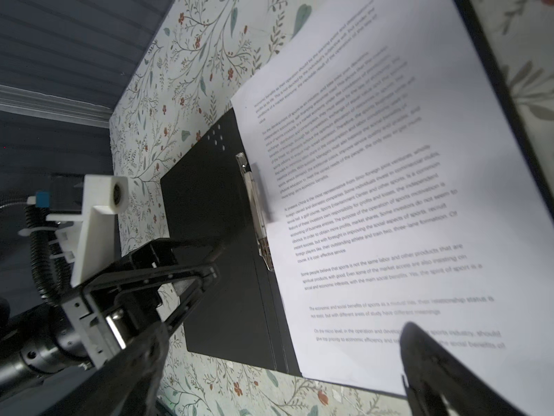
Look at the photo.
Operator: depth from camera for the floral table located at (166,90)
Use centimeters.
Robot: 44.0 cm
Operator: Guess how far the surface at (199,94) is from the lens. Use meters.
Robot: 0.359 m
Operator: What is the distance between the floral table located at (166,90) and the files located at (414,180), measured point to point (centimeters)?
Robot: 45.3 cm
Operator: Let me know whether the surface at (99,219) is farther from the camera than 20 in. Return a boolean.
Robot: false
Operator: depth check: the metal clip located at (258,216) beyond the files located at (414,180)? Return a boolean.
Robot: true
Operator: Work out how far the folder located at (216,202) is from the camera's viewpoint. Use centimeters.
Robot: 34.0 cm
